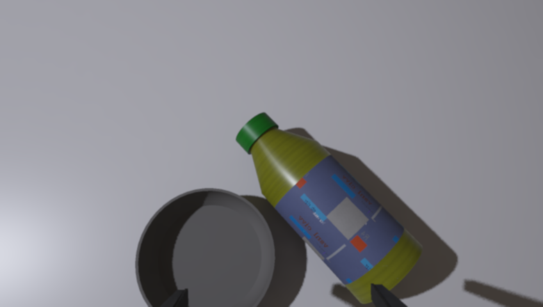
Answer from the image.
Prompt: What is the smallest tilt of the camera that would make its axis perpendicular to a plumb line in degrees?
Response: 72

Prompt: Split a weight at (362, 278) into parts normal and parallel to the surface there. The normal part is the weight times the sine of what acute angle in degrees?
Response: 44

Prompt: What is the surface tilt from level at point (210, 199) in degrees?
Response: 61

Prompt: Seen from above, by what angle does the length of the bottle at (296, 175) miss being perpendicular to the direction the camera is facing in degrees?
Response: 48

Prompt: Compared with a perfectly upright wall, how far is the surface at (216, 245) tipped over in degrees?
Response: 90

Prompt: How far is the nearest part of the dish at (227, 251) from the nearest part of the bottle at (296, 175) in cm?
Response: 0.9

